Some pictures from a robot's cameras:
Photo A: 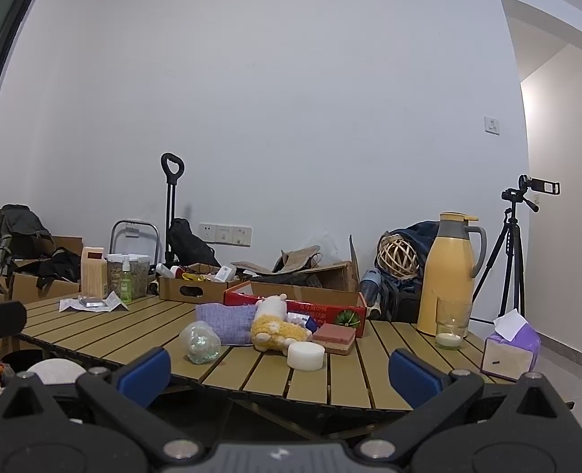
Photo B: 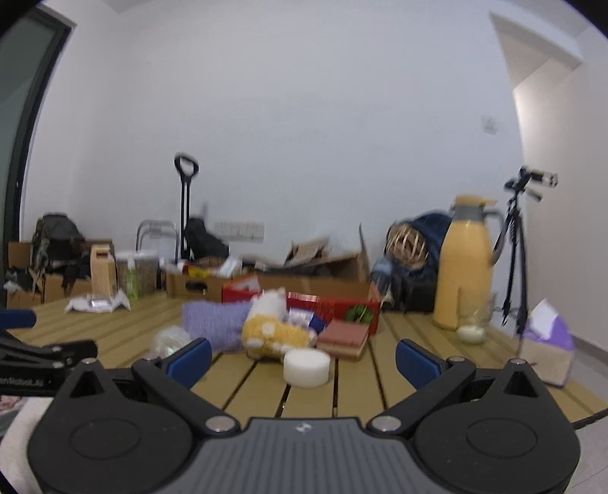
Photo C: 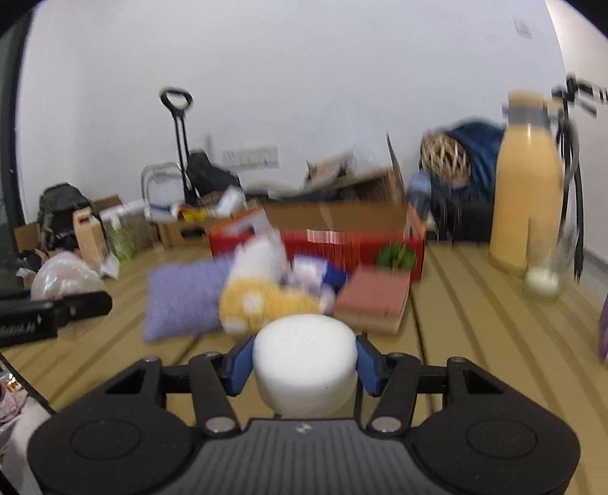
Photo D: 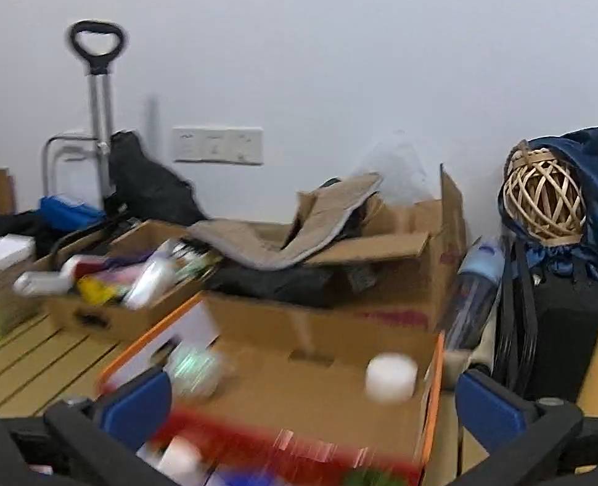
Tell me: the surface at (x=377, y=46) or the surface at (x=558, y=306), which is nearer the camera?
surface at (x=558, y=306)
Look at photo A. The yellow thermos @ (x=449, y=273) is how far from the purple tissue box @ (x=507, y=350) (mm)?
295
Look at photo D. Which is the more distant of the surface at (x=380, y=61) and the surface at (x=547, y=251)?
surface at (x=380, y=61)
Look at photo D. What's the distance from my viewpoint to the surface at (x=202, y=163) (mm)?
1171
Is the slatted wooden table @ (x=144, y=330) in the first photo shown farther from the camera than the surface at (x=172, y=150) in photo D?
No
